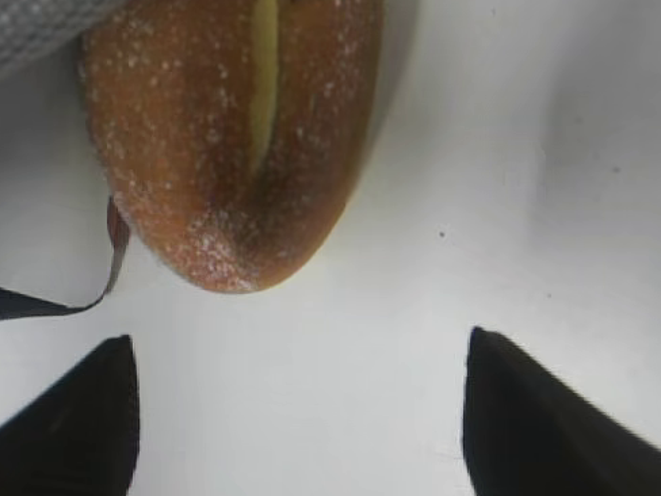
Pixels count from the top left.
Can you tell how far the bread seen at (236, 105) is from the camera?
13.0 cm.
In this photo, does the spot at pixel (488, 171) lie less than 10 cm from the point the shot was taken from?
No.
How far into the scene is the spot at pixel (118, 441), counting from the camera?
10.6 cm.
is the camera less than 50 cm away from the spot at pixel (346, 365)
Yes.
